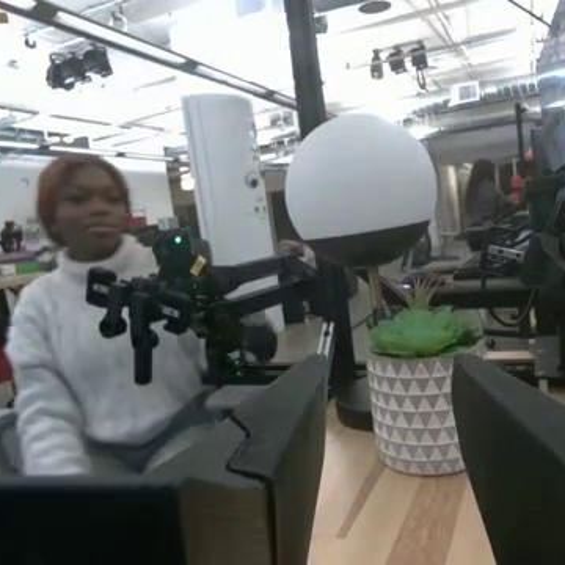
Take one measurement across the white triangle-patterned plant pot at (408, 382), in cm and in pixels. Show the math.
Physical span: about 12.1 cm
Opposite edges: (410, 360), (420, 474)
Apparent span = sqrt((420 - 410)^2 + (474 - 360)^2) = 114 px
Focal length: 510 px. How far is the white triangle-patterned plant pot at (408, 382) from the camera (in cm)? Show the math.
Distance from the camera = focal length * physical span / apparent span = 510 * 12.1 / 114 = 54.1 cm
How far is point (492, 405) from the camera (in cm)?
8.4
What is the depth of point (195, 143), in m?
3.758
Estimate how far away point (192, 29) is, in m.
3.873
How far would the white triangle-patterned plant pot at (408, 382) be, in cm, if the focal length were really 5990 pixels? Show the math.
Distance from the camera = focal length * physical span / apparent span = 5990 * 12.1 / 114 = 635.8 cm
